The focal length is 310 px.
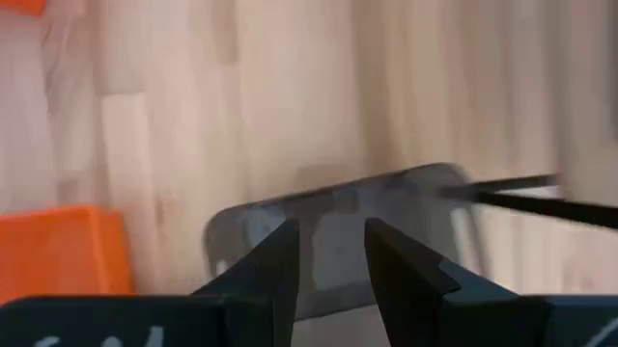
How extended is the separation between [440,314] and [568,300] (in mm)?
27

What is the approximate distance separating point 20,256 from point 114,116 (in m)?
0.160

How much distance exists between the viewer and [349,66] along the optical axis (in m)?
0.298

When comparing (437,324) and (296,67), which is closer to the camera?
(437,324)

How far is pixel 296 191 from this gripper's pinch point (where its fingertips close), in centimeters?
19.3

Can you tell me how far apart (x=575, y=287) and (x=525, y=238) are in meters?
0.073

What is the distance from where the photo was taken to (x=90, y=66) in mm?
292

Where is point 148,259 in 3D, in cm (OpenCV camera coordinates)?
(-15.2, 8.1, 29.9)

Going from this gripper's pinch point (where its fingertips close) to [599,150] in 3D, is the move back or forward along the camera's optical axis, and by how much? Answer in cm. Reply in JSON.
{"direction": "forward", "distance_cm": 5.3}

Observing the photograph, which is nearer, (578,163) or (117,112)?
(578,163)

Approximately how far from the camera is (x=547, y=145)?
308mm

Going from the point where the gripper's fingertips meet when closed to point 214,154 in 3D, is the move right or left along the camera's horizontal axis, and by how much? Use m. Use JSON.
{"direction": "left", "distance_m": 0.097}

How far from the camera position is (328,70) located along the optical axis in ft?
0.978

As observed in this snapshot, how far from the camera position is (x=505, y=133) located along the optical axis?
30.5cm

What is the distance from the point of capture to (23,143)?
0.293m

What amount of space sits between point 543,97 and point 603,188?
0.184 m

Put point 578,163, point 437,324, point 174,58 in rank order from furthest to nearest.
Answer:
point 174,58, point 578,163, point 437,324

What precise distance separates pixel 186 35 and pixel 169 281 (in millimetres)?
237

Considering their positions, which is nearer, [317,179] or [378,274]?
[378,274]

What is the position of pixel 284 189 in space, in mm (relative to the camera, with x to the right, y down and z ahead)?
(-21, 14, 301)

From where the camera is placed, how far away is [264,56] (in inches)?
11.66

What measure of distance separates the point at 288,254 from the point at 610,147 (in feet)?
0.612

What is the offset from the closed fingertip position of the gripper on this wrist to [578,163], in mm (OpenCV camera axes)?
(133, -25, 54)

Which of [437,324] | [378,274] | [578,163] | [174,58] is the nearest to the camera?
[437,324]

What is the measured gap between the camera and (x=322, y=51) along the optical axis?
0.297 metres

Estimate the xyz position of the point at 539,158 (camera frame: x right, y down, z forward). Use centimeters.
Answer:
(23.2, -1.6, 30.8)

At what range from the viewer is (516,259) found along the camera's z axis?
12.27 inches
